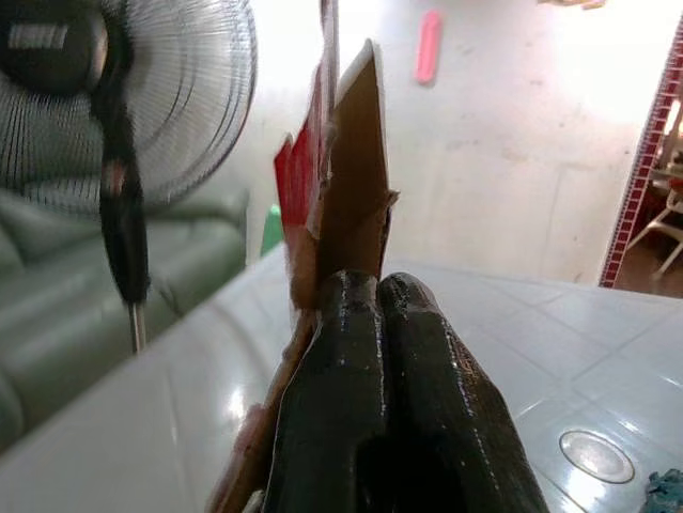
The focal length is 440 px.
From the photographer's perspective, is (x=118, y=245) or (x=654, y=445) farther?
(x=118, y=245)

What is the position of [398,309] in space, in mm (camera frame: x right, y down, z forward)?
(10, 9, 75)

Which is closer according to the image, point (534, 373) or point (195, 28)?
point (534, 373)

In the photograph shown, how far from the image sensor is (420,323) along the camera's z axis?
0.231 ft

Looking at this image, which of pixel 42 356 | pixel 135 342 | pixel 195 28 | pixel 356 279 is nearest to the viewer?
pixel 356 279

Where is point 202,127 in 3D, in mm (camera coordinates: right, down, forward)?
(-189, -175, 591)

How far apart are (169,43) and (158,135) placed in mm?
118

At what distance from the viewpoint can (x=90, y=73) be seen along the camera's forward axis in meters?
0.480

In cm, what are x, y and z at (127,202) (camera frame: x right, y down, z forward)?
(-30.1, -7.6, 61.3)

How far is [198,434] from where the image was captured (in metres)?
0.302

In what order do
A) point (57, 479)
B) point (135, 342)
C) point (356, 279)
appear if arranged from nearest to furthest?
point (356, 279) < point (57, 479) < point (135, 342)

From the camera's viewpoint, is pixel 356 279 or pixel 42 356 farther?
pixel 42 356

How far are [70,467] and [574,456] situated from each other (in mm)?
334

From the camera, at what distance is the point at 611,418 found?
0.347 metres

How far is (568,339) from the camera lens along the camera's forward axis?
47.5cm

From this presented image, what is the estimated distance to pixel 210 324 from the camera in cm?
44.8

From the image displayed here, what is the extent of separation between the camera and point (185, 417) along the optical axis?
0.316 meters

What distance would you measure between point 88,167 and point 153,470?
0.500 m

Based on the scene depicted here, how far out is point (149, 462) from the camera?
0.276m

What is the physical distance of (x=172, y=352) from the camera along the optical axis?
394 mm

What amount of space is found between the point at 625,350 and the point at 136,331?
70.1 centimetres

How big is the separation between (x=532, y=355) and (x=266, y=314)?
28.1 cm

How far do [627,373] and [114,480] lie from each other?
44.2 cm
